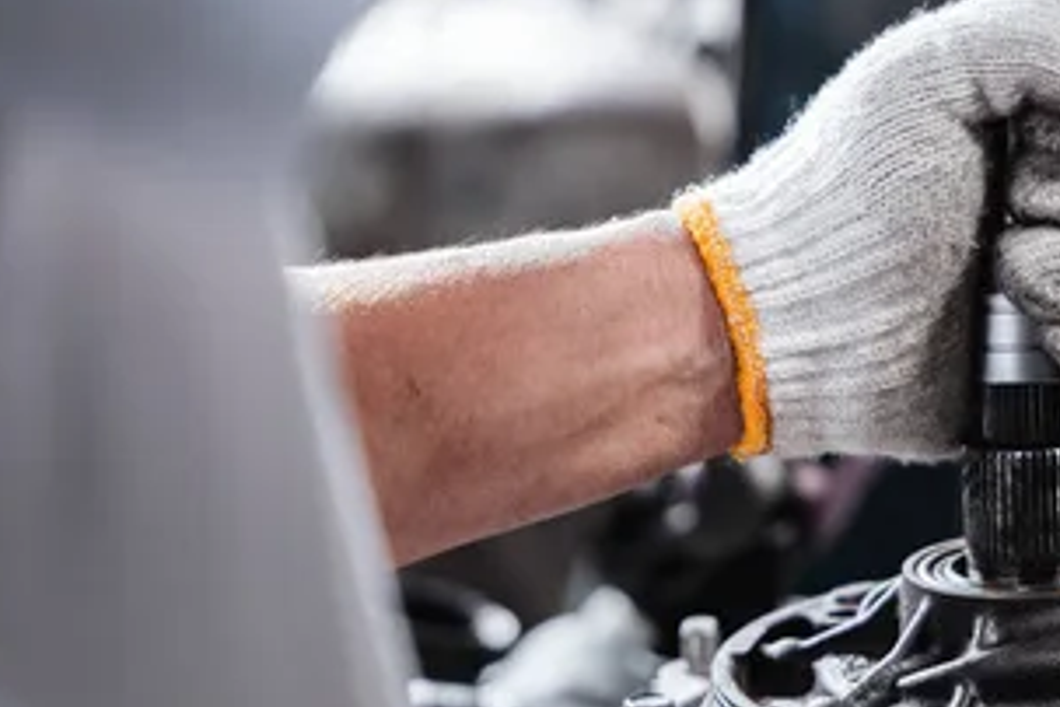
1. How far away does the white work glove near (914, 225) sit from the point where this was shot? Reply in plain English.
Looks like 95.1 centimetres.
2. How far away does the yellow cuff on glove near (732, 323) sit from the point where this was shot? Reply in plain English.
Looks like 99.4 centimetres.
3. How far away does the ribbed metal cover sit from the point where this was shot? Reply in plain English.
Looks like 89.8 centimetres.
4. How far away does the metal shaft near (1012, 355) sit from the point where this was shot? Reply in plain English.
Looks like 90.5 centimetres.
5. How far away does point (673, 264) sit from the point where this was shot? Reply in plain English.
Looks like 100.1 centimetres.
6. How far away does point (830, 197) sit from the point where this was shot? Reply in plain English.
Looks like 96.8 centimetres.
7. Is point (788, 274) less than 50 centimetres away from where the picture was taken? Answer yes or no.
No.
